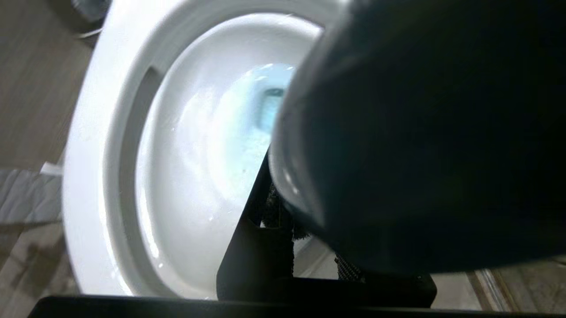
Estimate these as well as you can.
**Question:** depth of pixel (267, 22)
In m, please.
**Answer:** approximately 0.377 m

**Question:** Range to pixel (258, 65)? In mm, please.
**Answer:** approximately 439 mm

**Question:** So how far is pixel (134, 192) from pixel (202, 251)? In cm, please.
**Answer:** approximately 11.7 cm

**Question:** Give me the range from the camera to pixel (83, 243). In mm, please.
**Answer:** approximately 278 mm

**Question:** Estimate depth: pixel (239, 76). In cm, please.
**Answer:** approximately 43.7 cm

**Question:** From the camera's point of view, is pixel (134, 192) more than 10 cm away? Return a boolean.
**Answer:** true

